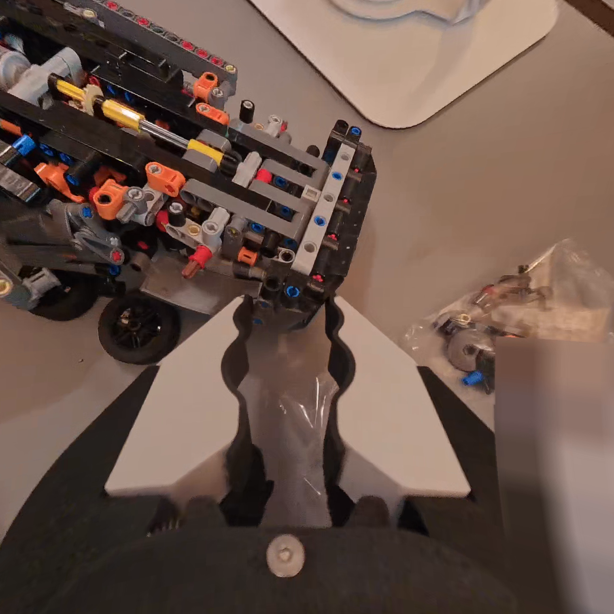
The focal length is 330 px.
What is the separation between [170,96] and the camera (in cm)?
15.0

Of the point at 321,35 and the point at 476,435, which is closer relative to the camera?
the point at 476,435

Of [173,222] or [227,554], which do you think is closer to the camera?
[227,554]

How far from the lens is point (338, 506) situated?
0.16 m

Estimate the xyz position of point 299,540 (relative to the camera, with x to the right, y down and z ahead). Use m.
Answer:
(-0.001, 0.037, 0.049)

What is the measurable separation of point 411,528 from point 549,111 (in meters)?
0.28

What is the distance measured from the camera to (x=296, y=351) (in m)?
0.19

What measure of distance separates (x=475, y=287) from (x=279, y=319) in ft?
0.41

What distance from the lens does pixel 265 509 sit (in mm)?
164

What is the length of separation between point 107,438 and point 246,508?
0.12m

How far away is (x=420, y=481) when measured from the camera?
0.06 metres

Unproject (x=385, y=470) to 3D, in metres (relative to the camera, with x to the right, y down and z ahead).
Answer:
(0.016, 0.033, 0.064)

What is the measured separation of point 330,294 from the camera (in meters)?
0.14

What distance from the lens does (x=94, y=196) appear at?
0.12m

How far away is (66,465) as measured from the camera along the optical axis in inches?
2.40

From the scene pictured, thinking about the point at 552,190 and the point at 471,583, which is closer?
the point at 471,583

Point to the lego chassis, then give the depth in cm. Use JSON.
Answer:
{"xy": [137, 160], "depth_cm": 12.9}

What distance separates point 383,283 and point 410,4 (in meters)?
0.21
